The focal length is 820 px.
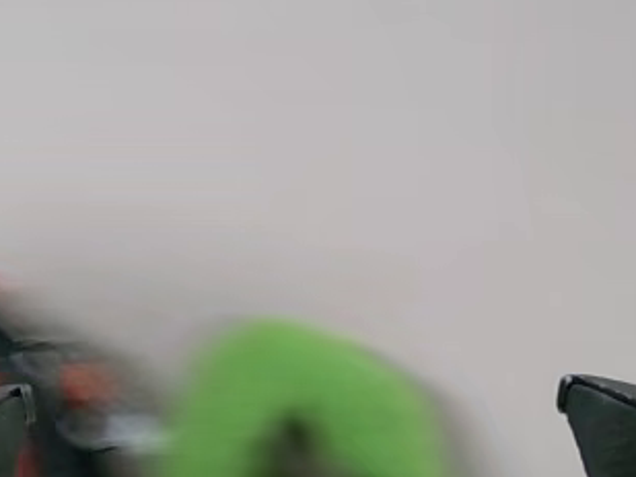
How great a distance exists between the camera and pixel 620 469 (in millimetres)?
93

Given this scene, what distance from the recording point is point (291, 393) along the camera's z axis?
175 millimetres

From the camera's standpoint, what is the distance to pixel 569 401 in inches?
4.28

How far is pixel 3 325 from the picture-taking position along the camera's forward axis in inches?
7.20

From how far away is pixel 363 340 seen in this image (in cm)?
19.7
